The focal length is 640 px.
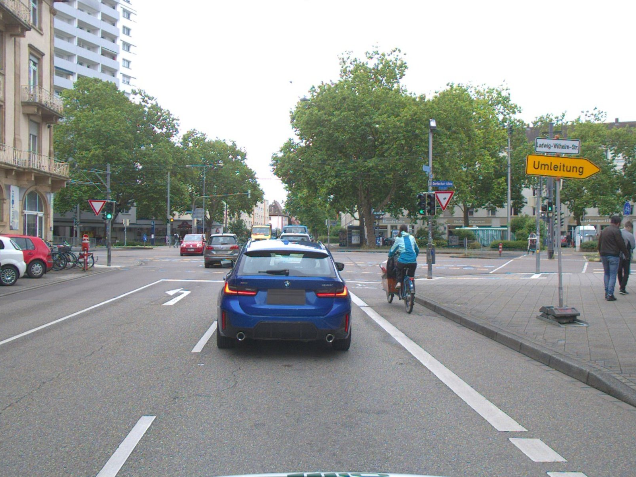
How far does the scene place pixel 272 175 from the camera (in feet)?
231

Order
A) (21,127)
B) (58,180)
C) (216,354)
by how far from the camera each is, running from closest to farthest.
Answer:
(216,354) < (21,127) < (58,180)

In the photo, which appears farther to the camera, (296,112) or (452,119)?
(296,112)

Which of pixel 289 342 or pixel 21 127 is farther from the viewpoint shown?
pixel 21 127

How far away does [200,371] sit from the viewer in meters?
7.32

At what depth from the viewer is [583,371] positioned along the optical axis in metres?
7.37

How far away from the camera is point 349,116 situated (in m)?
64.8

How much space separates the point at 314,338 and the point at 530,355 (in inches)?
126

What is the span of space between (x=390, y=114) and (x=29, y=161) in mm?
40622

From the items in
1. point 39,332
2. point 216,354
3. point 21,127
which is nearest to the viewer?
point 216,354

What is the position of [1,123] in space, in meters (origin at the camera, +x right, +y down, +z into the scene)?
(-16.22, -5.62, 32.50)

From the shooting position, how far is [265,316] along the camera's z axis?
25.5 ft

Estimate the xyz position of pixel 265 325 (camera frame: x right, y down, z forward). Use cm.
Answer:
(-65, 102, 786)

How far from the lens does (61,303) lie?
15.1 m

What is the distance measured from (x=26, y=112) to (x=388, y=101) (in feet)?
133

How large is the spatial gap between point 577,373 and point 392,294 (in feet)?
25.8

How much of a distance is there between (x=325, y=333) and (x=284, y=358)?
2.22ft

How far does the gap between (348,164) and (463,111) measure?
1284 centimetres

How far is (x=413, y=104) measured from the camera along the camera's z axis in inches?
2542

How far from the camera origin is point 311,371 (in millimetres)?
7531

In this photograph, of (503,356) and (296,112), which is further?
(296,112)

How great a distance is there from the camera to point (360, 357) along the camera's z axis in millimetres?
8286

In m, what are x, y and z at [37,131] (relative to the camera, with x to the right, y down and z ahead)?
(-16.53, -5.99, 37.39)
